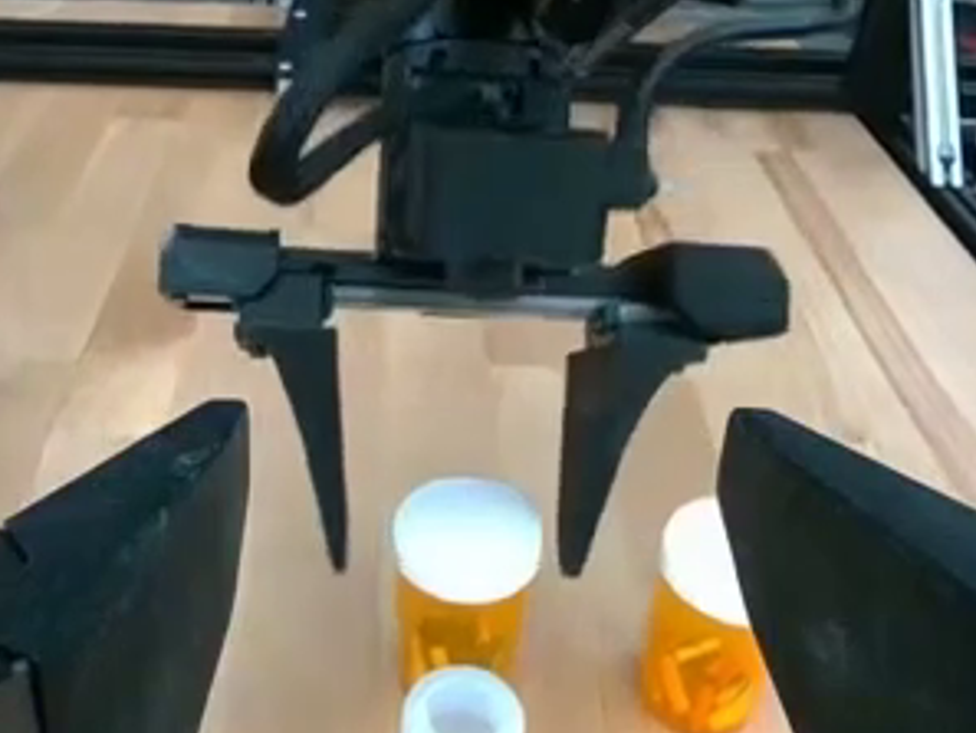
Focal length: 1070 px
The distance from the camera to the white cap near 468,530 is 12.9 inches.
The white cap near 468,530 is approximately 1.8 inches in width.
